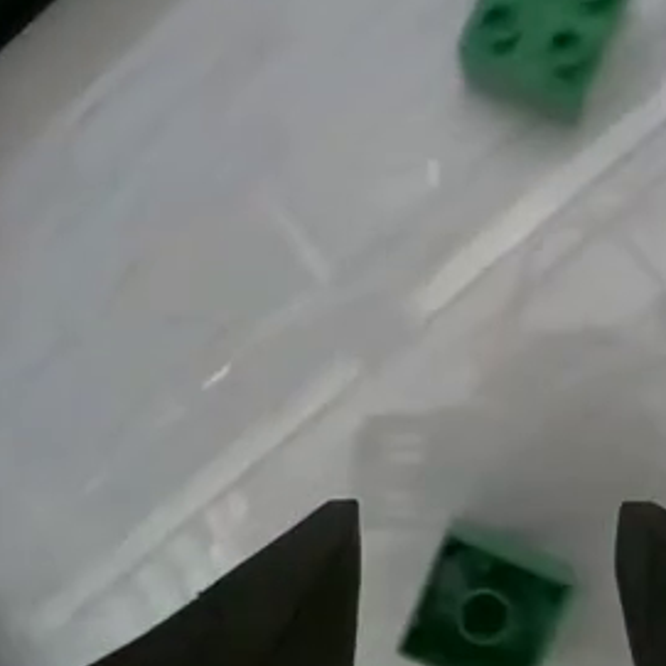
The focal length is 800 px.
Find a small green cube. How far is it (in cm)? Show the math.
Pixel: (497, 591)
Opposite edges: (426, 585), (550, 640)
Span in the image = sqrt((550 - 426)^2 + (640 - 585)^2) = 136 px
True span: about 3.2 cm
Distance from the camera = focal length * true span / span in the image = 800 * 3.2 / 136 = 18.8 cm
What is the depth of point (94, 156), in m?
0.219
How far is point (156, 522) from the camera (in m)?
0.221
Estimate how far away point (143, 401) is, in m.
0.220
